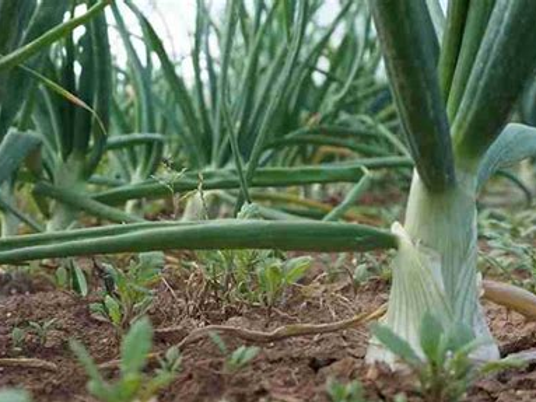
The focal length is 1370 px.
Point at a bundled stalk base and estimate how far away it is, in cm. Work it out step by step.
Pixel: (424, 300)
Edge pixels: (392, 226), (479, 360)
Apparent span = √((479 − 392)² + (360 − 226)²) = 160 px
Physical span ≈ 6.7 cm
Depth = focal length × physical span / apparent span = 1370 × 6.7 / 160 = 57.4 cm
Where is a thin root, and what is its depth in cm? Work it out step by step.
Pixel: (284, 329)
Edge pixels: (178, 343), (384, 313)
Apparent span = √((384 − 178)² + (343 − 313)²) = 208 px
Physical span ≈ 9.1 cm
Depth = focal length × physical span / apparent span = 1370 × 9.1 / 208 = 59.9 cm
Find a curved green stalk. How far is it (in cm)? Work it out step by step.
Pixel: (258, 179)
Edge pixels: (93, 196), (412, 163)
Apparent span = √((412 − 93)² + (196 − 163)²) = 321 px
Physical span ≈ 21.5 cm
Depth = focal length × physical span / apparent span = 1370 × 21.5 / 321 = 91.8 cm
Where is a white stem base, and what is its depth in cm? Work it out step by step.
Pixel: (435, 271)
Edge pixels: (420, 353), (444, 192)
Apparent span = √((444 − 420)² + (353 − 192)²) = 163 px
Physical span ≈ 6.9 cm
Depth = focal length × physical span / apparent span = 1370 × 6.9 / 163 = 58.0 cm
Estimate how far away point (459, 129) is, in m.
0.59
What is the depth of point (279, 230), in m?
0.55
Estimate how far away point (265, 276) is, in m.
0.66
